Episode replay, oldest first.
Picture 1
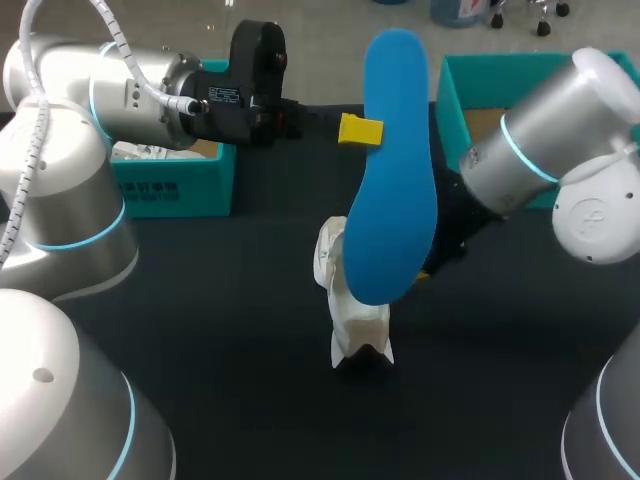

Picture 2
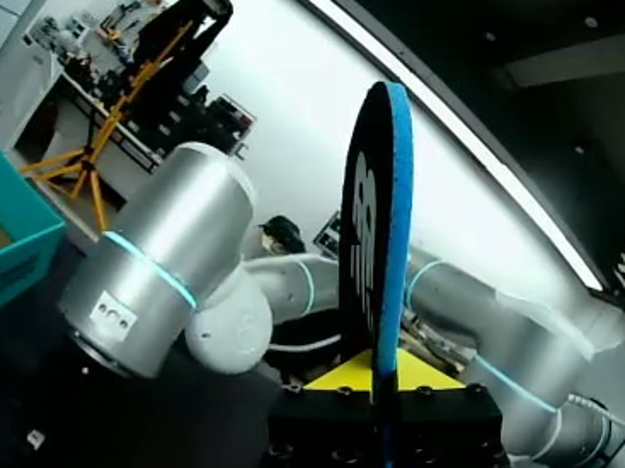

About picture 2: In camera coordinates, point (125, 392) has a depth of 0.56 m.
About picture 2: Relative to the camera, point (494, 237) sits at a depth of 3.50 m.
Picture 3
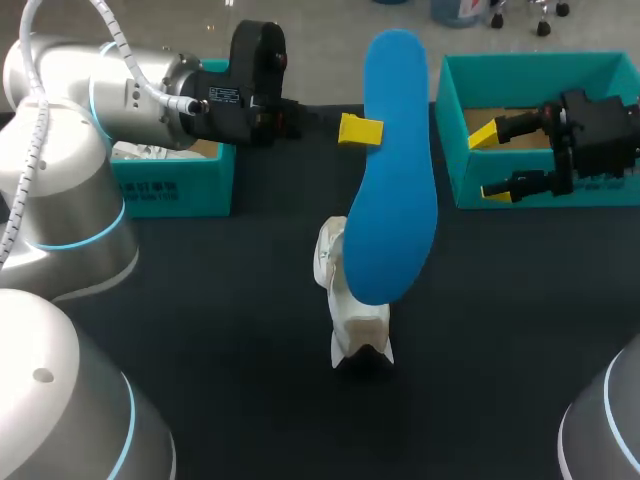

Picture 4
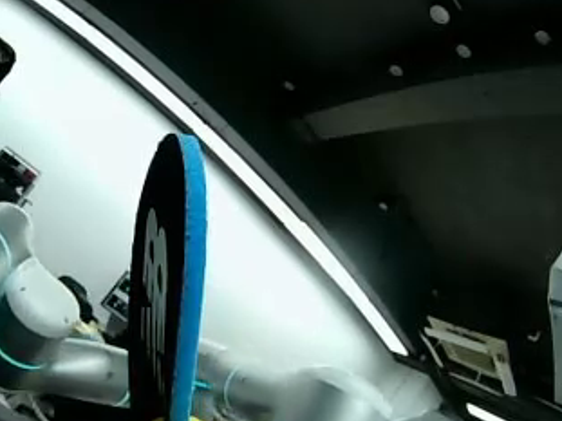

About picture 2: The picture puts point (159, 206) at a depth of 0.25 m.
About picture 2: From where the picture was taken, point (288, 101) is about 2.94 m away.
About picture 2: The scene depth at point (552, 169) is 3.03 m.
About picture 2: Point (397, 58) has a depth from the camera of 2.65 m.
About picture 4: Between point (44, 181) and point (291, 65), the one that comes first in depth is point (44, 181).
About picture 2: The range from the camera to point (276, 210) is 3.10 m.
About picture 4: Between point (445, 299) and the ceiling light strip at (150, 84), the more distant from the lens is point (445, 299).
